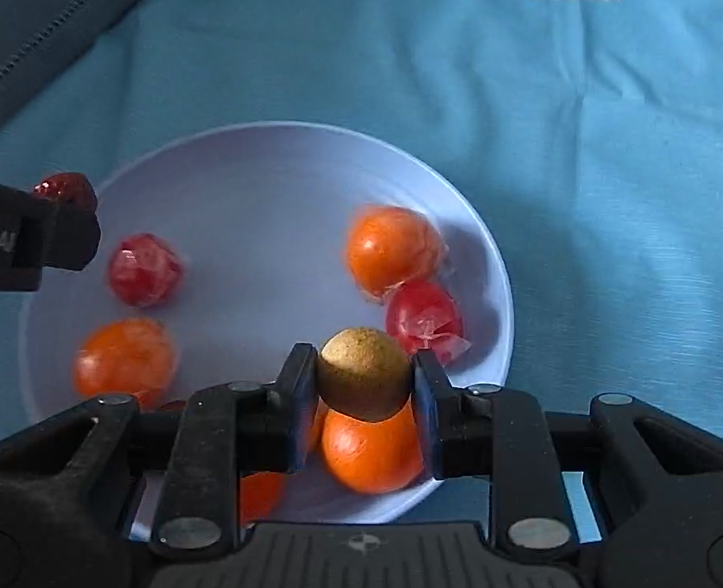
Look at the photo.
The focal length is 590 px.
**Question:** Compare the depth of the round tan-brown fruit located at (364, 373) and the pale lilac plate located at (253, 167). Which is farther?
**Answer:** The pale lilac plate.

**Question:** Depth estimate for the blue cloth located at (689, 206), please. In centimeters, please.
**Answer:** Approx. 27.8 cm.

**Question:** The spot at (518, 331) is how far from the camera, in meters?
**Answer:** Approx. 0.245 m.

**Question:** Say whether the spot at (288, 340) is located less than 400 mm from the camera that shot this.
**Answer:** Yes.

